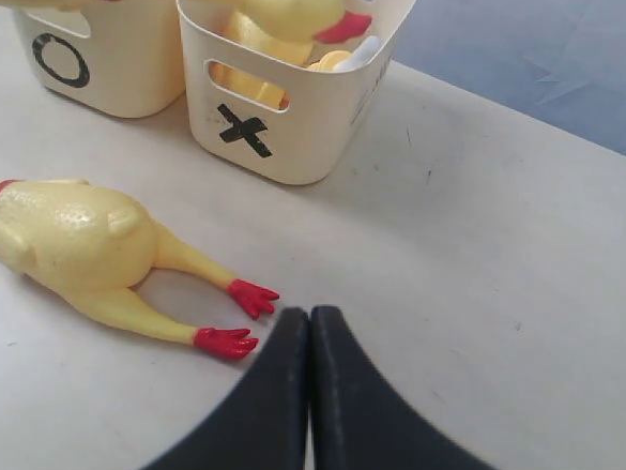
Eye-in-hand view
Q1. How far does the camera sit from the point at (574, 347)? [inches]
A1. 18.0in

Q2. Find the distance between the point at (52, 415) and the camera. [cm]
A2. 35.5cm

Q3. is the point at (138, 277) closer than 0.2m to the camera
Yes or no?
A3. no

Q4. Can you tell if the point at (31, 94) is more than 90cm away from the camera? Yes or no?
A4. no

